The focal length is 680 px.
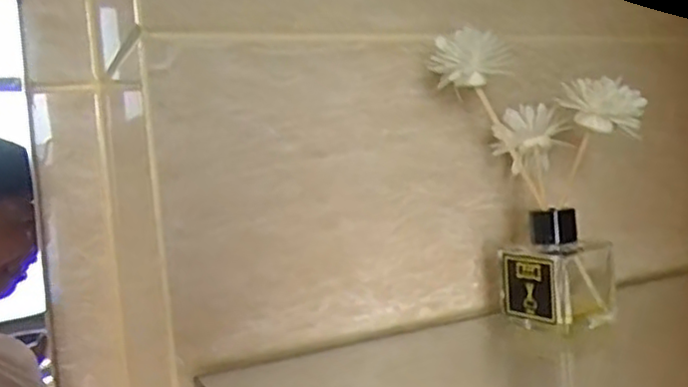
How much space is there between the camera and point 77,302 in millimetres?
482

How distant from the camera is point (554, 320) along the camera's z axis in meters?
0.34

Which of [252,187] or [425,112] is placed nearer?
[252,187]

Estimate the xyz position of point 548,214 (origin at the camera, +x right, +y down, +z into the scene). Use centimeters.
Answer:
(10.7, 1.1, 35.4)

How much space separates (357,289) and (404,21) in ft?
0.50

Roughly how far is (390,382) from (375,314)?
0.131 feet

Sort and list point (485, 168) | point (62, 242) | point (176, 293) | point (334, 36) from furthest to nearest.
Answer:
point (62, 242) > point (485, 168) > point (334, 36) > point (176, 293)

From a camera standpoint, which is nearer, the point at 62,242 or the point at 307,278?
the point at 307,278

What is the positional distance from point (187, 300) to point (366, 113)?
139mm

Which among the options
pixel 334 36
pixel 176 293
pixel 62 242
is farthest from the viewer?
pixel 62 242

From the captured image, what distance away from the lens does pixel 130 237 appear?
501 mm

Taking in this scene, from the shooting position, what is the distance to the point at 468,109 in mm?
399

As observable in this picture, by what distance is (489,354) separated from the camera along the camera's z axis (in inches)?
15.87

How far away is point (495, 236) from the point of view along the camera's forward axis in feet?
1.34

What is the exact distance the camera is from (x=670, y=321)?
468 millimetres

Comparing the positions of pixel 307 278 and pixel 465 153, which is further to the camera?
pixel 465 153

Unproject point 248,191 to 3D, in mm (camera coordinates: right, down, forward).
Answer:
(-49, -1, 351)

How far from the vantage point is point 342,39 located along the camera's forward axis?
37.2 centimetres

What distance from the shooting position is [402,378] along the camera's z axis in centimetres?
38.3

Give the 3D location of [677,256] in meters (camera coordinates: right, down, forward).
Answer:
(0.231, 0.044, 0.469)

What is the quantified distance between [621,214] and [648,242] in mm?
28

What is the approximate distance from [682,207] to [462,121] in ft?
0.63

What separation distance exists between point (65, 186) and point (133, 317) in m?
0.11
